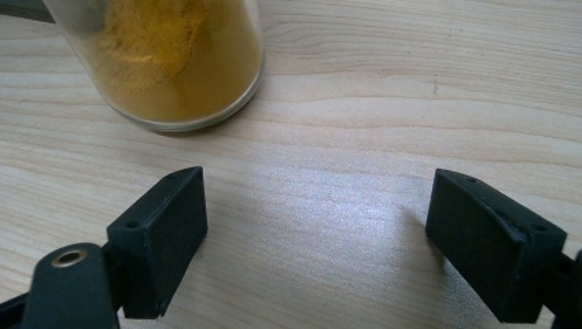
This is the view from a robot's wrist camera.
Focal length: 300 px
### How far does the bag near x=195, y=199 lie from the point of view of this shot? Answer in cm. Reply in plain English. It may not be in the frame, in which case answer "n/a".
n/a

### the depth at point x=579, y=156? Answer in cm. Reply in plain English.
14.3 centimetres or so.

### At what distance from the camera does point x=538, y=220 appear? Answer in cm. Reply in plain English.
Approximately 6.9 centimetres.

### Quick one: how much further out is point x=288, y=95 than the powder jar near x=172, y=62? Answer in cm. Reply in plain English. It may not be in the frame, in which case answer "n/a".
I'd say 4.3 centimetres.

